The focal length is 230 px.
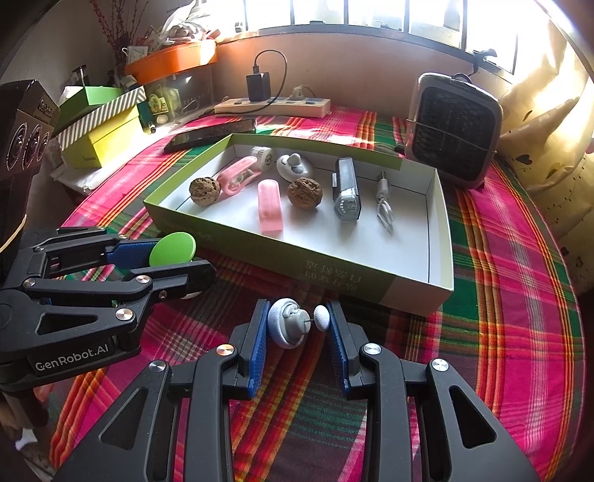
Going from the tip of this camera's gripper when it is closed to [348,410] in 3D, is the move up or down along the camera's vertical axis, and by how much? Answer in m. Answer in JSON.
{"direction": "down", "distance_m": 0.051}

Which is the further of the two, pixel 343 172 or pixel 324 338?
pixel 343 172

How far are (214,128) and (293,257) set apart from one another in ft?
1.10

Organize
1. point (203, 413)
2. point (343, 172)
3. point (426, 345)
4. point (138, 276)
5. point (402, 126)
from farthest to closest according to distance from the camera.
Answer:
point (402, 126), point (343, 172), point (426, 345), point (138, 276), point (203, 413)

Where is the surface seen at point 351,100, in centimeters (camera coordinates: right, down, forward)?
(13.5, -35.9, 45.7)

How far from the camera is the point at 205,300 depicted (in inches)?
5.78

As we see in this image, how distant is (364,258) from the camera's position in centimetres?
16.4

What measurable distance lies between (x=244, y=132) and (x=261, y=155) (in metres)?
0.13

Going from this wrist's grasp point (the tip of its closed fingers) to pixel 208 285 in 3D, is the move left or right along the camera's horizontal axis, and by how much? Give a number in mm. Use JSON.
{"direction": "left", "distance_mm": 52}

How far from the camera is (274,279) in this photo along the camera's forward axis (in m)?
0.16

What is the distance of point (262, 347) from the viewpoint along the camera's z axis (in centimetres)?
8.9

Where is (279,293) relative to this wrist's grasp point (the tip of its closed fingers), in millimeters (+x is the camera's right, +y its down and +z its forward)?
(-11, -6, 20)

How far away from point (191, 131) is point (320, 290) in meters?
0.38

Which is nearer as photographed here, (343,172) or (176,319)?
(176,319)

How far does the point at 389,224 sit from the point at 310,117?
314 mm

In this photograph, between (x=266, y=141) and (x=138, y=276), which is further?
(x=266, y=141)

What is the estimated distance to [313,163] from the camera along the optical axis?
240 mm

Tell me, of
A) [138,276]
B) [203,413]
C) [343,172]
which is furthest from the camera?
[343,172]

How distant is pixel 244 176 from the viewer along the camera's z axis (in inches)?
8.57

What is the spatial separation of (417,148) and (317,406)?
27.8 centimetres

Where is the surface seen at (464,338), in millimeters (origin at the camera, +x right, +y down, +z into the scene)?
(117, 62, 117)

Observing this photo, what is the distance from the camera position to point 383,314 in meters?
0.14

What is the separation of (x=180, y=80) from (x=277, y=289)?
609 mm

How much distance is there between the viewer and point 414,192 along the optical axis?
21.5 centimetres

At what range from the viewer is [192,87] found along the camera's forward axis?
0.47 m

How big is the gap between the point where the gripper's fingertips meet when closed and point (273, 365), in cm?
3.5

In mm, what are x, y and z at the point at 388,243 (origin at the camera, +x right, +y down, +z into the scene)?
(75, -4, 172)
